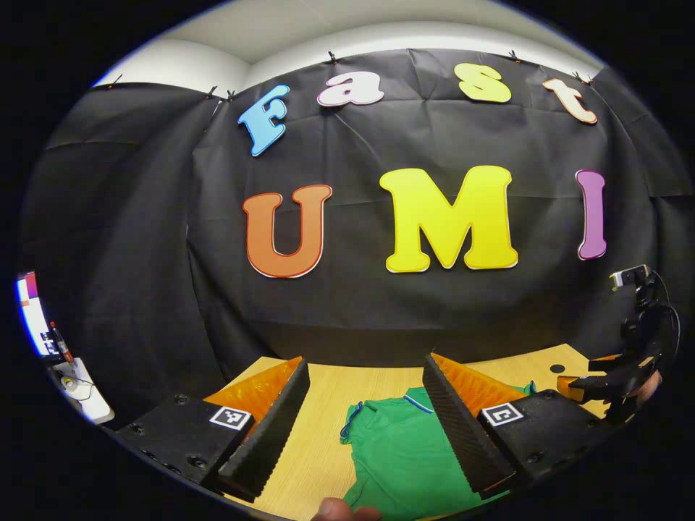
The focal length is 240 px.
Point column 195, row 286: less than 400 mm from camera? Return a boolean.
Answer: False
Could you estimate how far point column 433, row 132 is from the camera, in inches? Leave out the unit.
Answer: 22.9
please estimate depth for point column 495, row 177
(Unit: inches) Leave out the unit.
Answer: 20.6
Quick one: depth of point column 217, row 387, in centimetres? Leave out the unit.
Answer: 70.8
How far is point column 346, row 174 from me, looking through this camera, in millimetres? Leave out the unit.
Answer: 661
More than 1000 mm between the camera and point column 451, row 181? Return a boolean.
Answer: False
